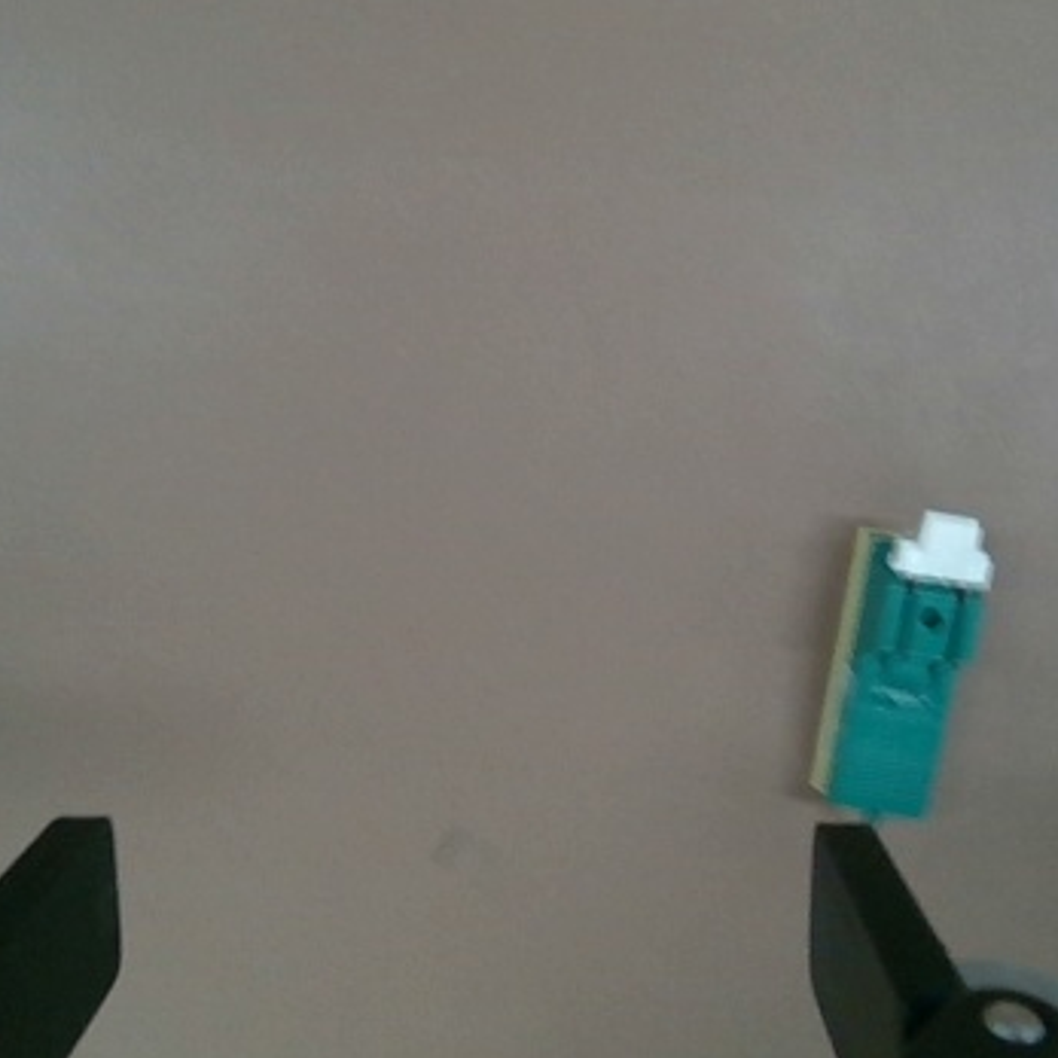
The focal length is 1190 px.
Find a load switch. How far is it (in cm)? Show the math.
Location: (907, 675)
Opposite edges: (829, 650), (957, 676)
Size in pixels = √((957 - 829)² + (676 - 650)²) = 131 px
Actual size ≈ 5.5 cm
Depth = focal length × actual size / size in pixels = 1190 × 5.5 / 131 = 50.0 cm
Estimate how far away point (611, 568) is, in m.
0.530
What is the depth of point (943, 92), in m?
0.528
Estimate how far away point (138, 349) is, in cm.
51.6
